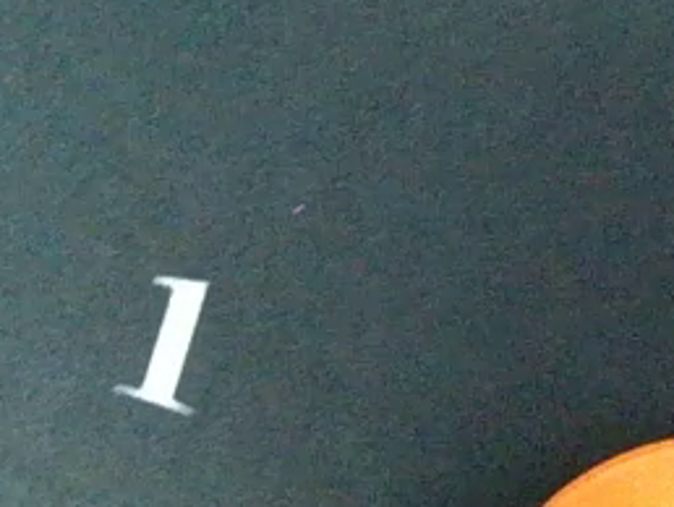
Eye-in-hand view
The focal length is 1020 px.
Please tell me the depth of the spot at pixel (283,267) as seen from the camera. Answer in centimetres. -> 10.1 cm.
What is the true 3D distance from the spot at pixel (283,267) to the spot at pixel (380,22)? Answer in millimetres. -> 25 mm.
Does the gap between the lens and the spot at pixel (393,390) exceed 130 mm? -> No.
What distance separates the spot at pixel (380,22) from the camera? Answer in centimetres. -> 9.8 cm.
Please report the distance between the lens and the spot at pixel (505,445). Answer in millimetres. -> 100 mm.
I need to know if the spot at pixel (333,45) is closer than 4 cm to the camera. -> No.
